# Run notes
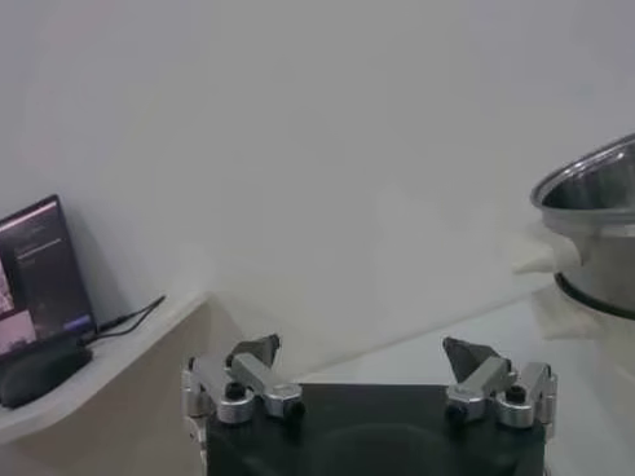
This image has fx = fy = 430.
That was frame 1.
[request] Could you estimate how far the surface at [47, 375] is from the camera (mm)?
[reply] 505 mm.
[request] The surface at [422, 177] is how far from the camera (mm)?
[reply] 648 mm.
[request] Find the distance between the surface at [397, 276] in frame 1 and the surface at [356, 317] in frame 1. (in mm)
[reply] 100 mm.
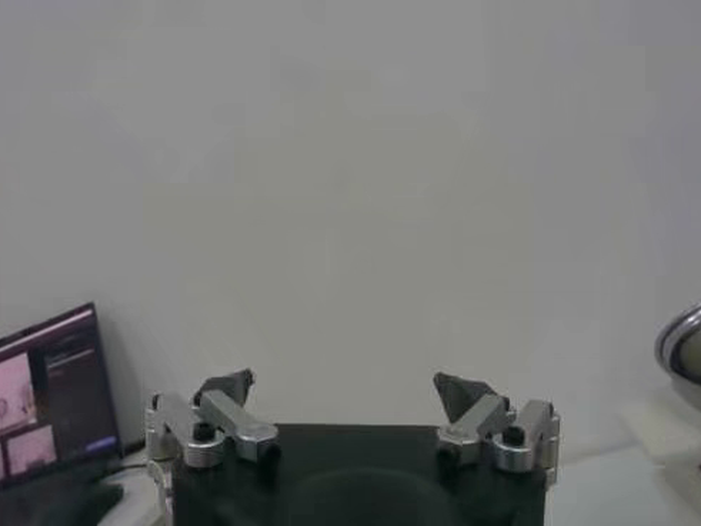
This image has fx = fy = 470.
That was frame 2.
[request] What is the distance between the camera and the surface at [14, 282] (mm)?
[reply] 786 mm.
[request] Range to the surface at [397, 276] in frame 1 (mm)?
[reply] 686 mm.
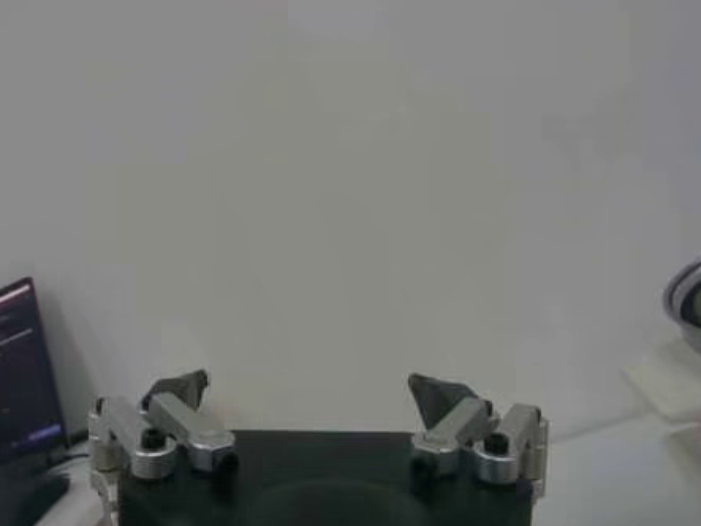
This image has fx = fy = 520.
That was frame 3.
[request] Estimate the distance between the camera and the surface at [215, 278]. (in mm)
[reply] 692 mm.
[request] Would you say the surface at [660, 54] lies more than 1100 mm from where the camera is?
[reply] No.
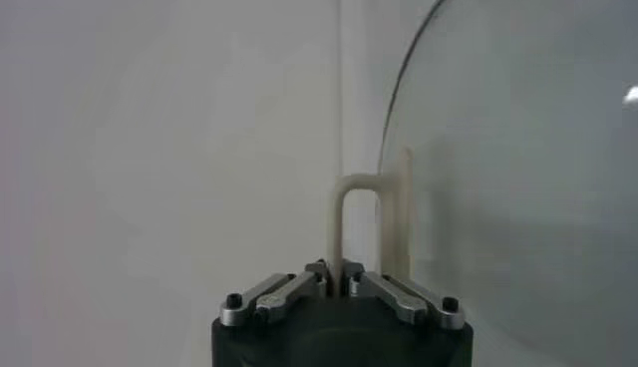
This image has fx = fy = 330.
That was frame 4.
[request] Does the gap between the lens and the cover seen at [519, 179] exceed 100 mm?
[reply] Yes.
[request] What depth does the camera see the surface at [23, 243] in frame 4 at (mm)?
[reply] 492 mm.
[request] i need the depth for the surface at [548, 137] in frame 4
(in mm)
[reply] 134 mm.
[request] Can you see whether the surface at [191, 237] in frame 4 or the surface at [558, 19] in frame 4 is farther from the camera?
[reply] The surface at [191, 237] in frame 4.
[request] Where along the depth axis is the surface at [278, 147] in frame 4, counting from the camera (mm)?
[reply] 526 mm.
